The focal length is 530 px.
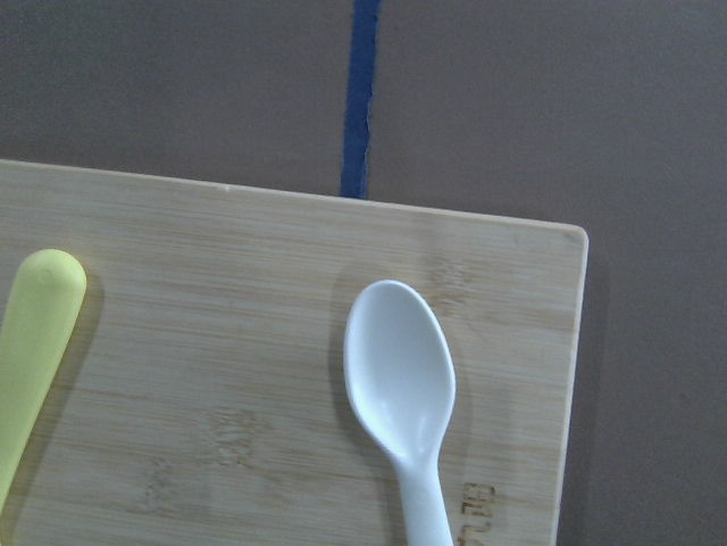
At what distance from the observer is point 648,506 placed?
18.0cm

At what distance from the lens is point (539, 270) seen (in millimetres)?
177

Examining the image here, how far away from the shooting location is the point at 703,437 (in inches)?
7.12

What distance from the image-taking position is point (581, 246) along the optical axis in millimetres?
176

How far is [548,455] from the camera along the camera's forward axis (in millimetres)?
174

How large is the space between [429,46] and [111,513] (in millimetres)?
195

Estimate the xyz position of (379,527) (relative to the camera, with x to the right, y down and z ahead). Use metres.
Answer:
(0.005, 0.083, 0.175)

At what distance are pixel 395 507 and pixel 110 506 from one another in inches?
3.79

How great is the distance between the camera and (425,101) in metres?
0.189

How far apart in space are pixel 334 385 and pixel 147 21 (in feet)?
0.481

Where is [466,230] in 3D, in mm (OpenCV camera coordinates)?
(34, -15, 178)

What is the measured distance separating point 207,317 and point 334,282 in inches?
1.77

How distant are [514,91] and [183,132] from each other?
0.119 metres

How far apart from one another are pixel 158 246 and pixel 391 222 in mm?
80

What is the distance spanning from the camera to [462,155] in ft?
0.616

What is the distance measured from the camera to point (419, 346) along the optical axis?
0.170 m

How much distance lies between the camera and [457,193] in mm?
187

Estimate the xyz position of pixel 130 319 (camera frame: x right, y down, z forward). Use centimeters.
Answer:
(-8.0, 1.5, 18.0)
